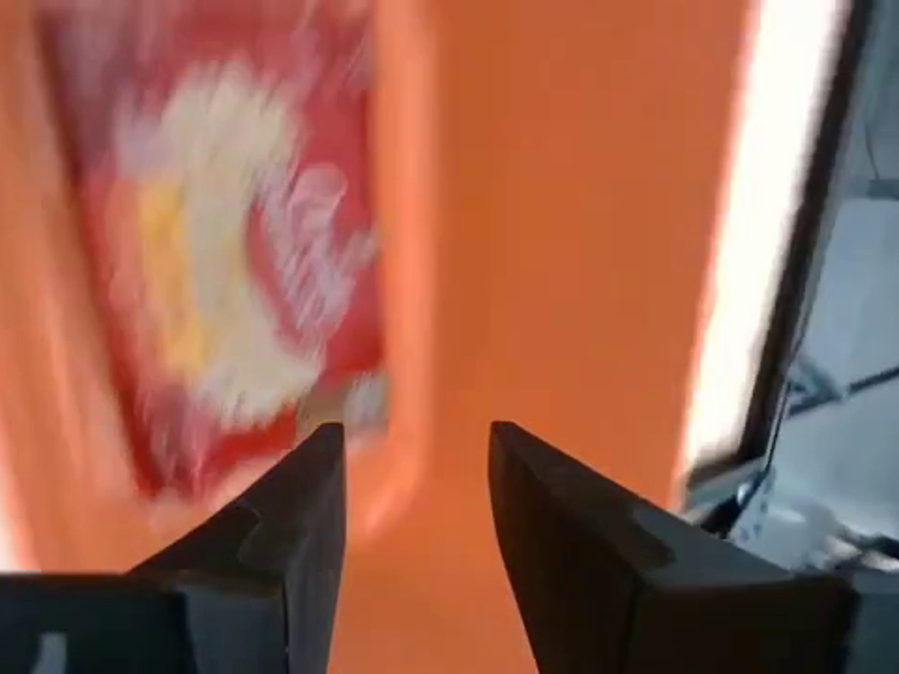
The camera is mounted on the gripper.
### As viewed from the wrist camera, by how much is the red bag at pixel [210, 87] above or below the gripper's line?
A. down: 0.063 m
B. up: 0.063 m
B

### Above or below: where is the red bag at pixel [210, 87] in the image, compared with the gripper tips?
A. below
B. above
B

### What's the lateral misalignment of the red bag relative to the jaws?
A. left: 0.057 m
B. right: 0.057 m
A

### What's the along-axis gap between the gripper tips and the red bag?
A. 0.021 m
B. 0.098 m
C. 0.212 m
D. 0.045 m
B

